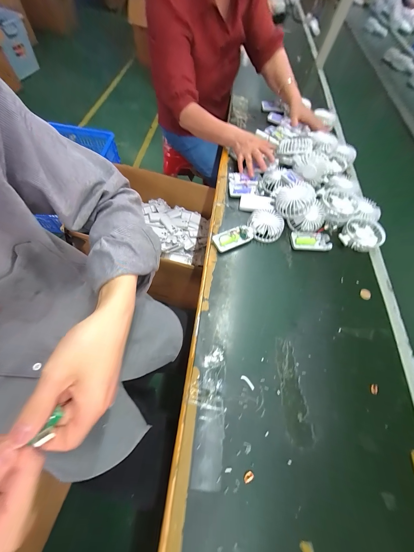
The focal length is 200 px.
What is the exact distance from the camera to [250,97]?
788mm

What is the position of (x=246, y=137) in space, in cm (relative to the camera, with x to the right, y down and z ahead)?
(11.0, -38.6, 55.9)

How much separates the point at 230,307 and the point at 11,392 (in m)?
0.364

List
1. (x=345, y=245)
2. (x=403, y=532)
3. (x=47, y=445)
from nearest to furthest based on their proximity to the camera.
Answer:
(x=47, y=445) < (x=403, y=532) < (x=345, y=245)

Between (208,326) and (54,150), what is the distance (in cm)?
34.4

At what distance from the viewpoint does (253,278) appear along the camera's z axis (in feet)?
1.453

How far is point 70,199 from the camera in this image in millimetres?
248

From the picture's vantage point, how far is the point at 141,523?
0.742 meters

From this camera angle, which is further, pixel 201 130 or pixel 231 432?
pixel 201 130

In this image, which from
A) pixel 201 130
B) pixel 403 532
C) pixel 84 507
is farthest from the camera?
pixel 84 507

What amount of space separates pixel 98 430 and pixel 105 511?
0.730m

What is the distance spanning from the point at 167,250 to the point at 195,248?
13.1cm

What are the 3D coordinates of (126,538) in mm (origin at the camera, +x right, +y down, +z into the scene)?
(-287, 935, 713)

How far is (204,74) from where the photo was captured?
614 millimetres

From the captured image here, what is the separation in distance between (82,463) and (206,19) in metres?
1.031

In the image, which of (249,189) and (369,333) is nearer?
(369,333)

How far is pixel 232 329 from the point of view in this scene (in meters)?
0.398

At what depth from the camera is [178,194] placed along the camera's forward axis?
0.905 metres

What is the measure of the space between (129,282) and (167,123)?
886 mm

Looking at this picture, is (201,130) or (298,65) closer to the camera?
(201,130)

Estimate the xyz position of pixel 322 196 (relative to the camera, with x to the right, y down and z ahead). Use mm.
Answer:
(299, -206, 519)

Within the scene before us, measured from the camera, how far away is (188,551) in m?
0.261

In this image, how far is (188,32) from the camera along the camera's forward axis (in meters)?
0.513
